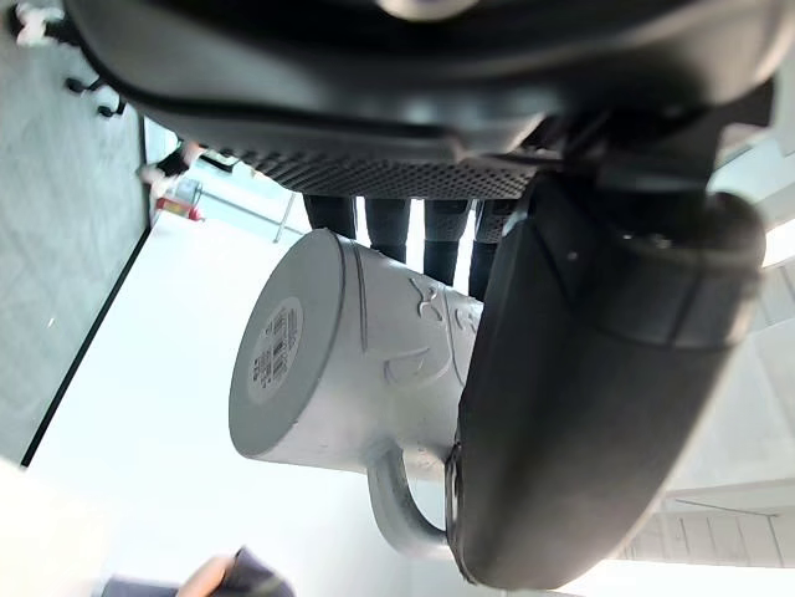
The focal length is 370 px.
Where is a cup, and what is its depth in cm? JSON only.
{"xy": [337, 361], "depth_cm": 8.0}
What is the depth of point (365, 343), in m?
0.084
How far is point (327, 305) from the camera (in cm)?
8.6
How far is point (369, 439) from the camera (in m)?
0.090
